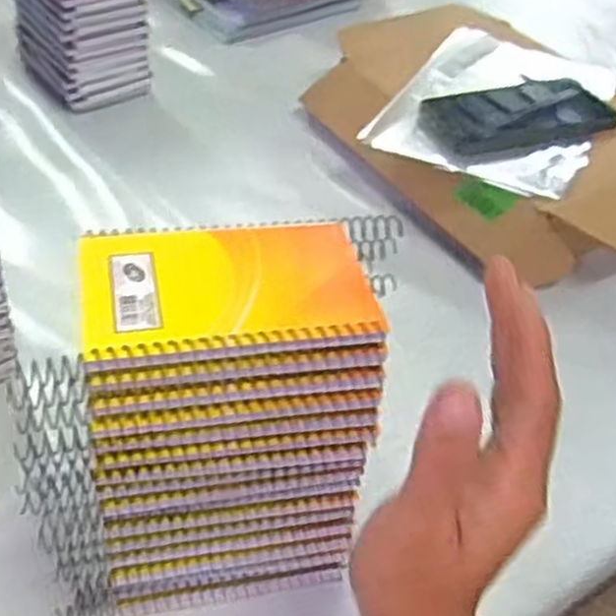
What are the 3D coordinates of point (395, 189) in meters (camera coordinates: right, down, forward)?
(0.076, -0.105, 0.708)

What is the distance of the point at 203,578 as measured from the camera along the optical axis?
422mm

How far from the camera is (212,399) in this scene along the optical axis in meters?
0.339

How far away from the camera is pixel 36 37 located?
0.776 m

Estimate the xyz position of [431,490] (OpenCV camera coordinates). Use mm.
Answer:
(42, 63, 277)

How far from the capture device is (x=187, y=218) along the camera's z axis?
714mm

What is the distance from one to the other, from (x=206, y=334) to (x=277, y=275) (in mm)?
51

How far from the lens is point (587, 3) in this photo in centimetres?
116.8

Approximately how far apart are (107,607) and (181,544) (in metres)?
0.059

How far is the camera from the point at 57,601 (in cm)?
42.0

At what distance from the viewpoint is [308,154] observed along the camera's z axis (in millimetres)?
789

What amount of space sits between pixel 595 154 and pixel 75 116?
19.52 inches

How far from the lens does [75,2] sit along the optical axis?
72.4 cm

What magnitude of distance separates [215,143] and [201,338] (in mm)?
500

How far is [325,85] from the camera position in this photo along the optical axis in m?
0.803

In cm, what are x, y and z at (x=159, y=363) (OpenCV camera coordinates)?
(-6.2, 2.3, 32.2)

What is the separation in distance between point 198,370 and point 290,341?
41 millimetres

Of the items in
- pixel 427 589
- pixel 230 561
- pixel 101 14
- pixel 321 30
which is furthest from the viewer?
pixel 321 30

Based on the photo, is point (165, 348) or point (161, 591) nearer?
point (165, 348)

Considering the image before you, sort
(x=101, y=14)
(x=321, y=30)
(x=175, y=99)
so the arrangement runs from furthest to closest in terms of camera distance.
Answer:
(x=321, y=30), (x=175, y=99), (x=101, y=14)

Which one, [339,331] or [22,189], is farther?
[22,189]

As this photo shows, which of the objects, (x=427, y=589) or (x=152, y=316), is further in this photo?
(x=152, y=316)

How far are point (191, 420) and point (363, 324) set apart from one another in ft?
0.282
